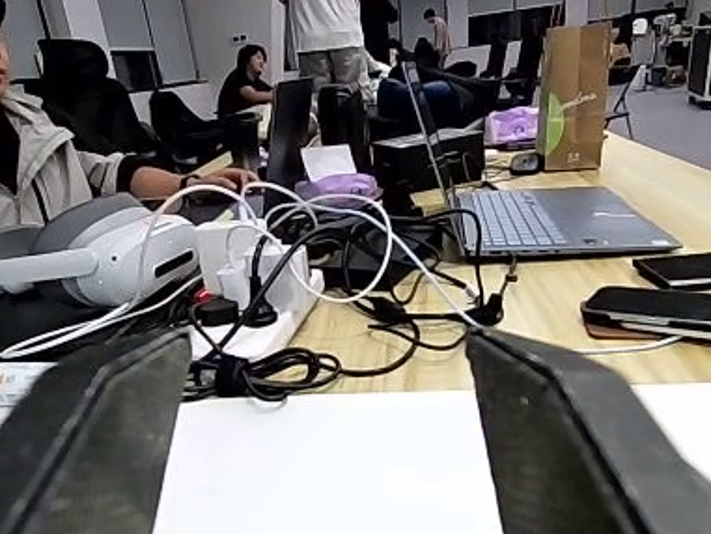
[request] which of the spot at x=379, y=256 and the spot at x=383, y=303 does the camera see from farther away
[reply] The spot at x=379, y=256
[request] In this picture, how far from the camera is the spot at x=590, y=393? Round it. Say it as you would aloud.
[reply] Seven centimetres
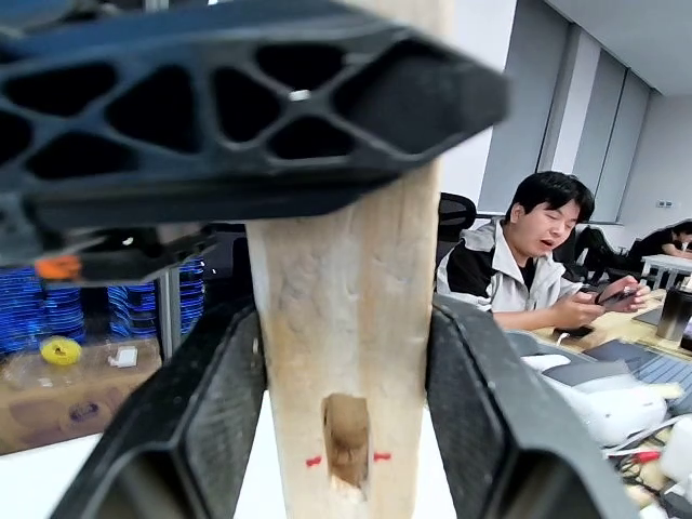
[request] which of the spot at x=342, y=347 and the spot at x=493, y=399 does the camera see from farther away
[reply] The spot at x=342, y=347
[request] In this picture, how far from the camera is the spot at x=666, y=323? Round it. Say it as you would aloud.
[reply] One hundred five centimetres
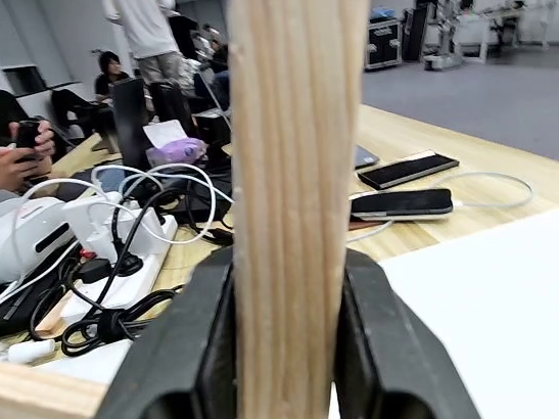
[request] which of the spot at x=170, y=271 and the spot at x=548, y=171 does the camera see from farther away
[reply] The spot at x=548, y=171
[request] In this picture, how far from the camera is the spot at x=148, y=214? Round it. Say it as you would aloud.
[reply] Forty-three centimetres
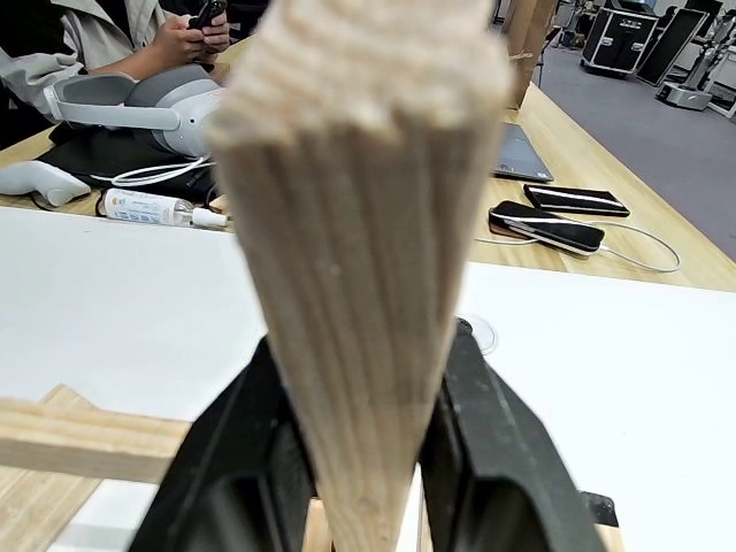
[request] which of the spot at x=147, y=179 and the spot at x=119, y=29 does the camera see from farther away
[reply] The spot at x=119, y=29
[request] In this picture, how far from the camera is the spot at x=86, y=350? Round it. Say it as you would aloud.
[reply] Thirty-one centimetres
